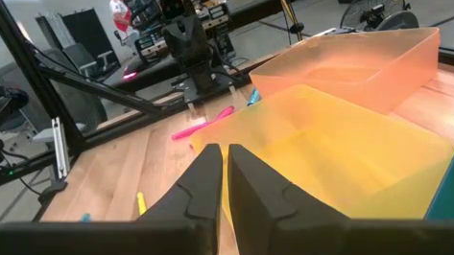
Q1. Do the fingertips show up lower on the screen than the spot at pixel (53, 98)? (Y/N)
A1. Y

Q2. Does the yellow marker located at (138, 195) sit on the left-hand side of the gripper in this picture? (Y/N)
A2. Y

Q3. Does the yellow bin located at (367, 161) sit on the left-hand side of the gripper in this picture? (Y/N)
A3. N

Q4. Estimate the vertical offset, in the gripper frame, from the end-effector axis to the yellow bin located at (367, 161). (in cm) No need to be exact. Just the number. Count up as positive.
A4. -13

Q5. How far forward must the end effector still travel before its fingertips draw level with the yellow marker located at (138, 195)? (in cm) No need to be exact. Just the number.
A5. 31

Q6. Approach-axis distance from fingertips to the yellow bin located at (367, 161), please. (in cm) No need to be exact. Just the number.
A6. 22

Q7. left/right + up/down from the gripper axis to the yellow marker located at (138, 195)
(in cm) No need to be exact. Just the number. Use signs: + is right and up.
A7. -10, -25

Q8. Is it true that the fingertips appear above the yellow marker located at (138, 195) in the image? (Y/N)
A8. Y

